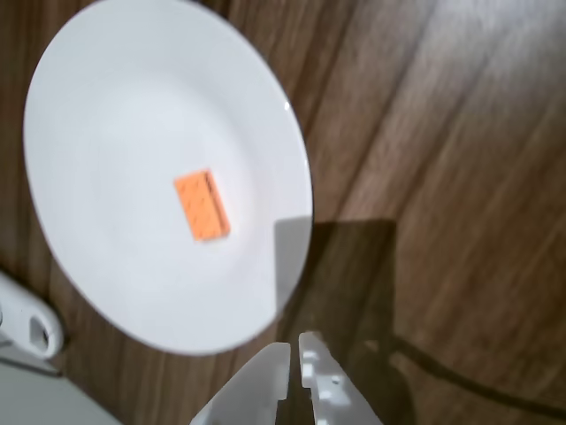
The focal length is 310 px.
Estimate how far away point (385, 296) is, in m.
0.146
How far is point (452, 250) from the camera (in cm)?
12.9
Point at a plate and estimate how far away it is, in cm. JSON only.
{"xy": [107, 106], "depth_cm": 18.1}
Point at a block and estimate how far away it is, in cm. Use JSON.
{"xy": [202, 206], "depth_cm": 15.9}
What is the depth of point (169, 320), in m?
0.183
